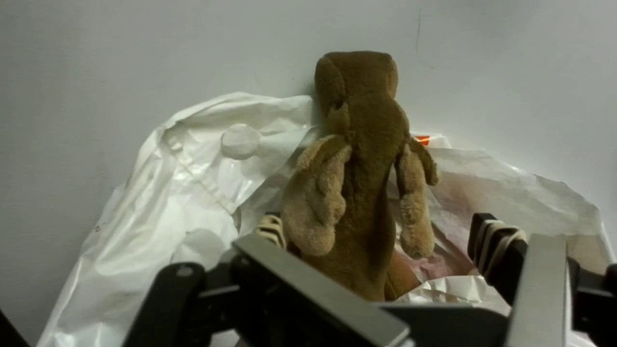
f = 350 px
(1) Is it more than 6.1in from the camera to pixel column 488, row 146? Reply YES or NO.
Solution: YES.
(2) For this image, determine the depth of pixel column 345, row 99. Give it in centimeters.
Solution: Roughly 18.9cm.
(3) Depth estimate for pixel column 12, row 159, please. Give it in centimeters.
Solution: Roughly 27.1cm.
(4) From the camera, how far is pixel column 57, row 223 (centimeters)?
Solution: Roughly 29.2cm.
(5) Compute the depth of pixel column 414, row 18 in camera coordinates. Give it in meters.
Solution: Roughly 0.211m.
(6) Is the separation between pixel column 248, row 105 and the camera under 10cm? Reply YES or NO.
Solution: NO.
